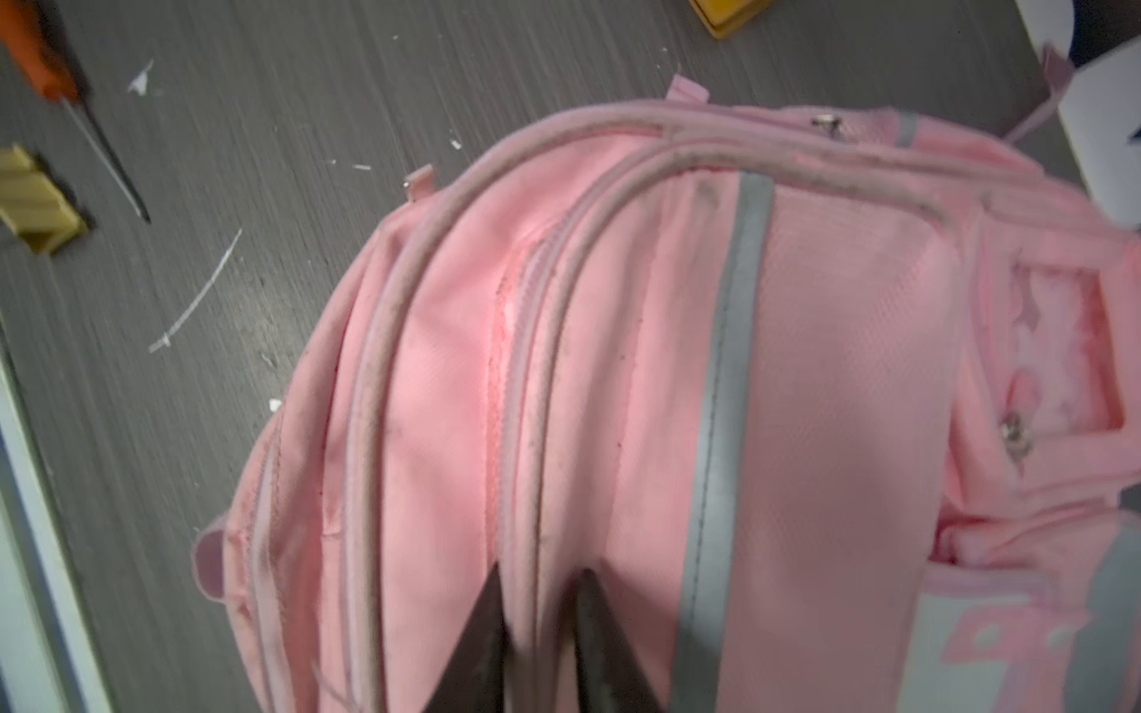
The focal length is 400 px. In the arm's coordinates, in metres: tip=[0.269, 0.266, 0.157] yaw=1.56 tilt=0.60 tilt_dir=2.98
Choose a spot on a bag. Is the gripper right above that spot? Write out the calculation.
Bag: at (734, 360)
Where the gripper would land: (544, 586)
Offset right in the picture ≈ 0.044 m
Offset up in the picture ≈ 0.049 m
Picture right, in the arm's axes = (cos(yaw), sin(yaw)) = (cos(1.56), sin(1.56)) = (0.011, 1.000)
Picture up, in the arm's axes = (-sin(yaw), cos(yaw)) = (-1.000, 0.011)
Move = offset right · picture right + offset up · picture up = 0.044 · (0.011, 1.000) + 0.049 · (-1.000, 0.011) = (-0.049, 0.045) m
New position = tip + move = (0.269, 0.266) + (-0.049, 0.045) = (0.220, 0.311) m
Length of the move = √((-0.049)² + 0.045²) = 0.067 m
Lined up (within 0.02 m)? 0.067 ≥ 0.02, so no
